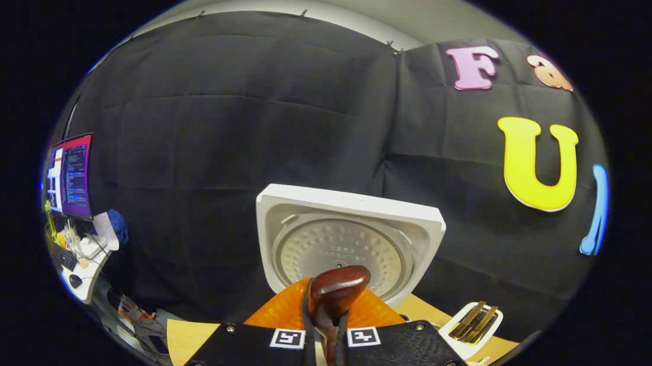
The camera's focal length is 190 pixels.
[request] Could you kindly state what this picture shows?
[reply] The picture shows a wide-angle view of a gripper holding a shiny dark brown object before an open white appliance, in an area lined with black fabric.
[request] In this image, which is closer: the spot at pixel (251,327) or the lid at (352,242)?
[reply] the spot at pixel (251,327)
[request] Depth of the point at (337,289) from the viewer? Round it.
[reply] about 3 in
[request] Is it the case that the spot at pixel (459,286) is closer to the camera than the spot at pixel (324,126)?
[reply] yes
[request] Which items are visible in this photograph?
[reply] Visible items include a gripper holding a dark brown object, a white appliance with an open lid, a white tray of brown items, colourful letters, black fabric and a lit screen.
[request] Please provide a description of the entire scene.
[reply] A gripper with orange fingers and black-and-white square markers holds a glossy dark brown object in front of a white appliance with an open lid. Black fabric covers the walls behind it, with colourful letters attached on the right. A white tray holding brown items rests on a wooden table, and a lit screen stands above a cluttered white desk on the left.
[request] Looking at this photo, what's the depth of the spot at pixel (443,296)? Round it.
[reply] about 21 in
